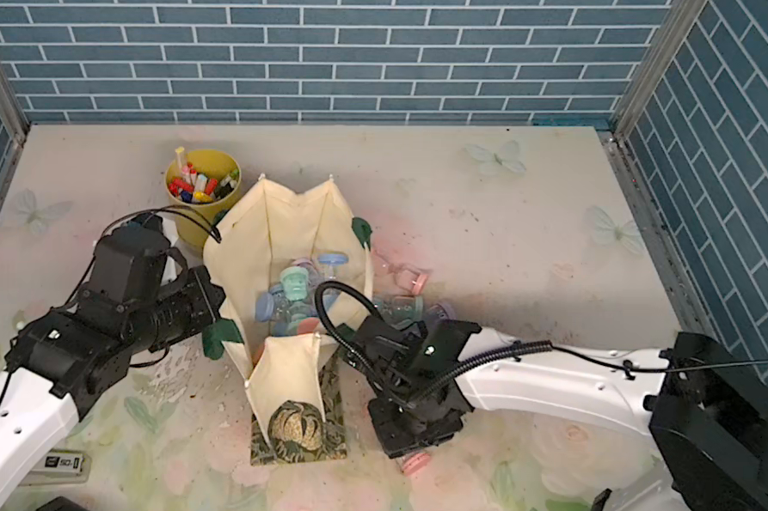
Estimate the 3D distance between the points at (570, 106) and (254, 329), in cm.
77.2
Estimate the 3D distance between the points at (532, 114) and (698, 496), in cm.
90.6
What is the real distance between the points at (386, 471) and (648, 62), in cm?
85.2
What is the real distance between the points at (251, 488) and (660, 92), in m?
0.99
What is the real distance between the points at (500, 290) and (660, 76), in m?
0.52
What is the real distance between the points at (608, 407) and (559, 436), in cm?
42.7
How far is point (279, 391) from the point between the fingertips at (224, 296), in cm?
13.3
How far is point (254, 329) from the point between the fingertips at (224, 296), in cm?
16.1
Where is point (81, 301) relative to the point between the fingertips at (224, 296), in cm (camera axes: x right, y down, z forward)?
-10.8, -3.2, -19.9
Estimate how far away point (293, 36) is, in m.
1.11
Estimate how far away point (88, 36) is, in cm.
111.2
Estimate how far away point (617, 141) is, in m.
1.27
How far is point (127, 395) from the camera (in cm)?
89.4
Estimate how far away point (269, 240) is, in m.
0.97
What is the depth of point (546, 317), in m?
0.99
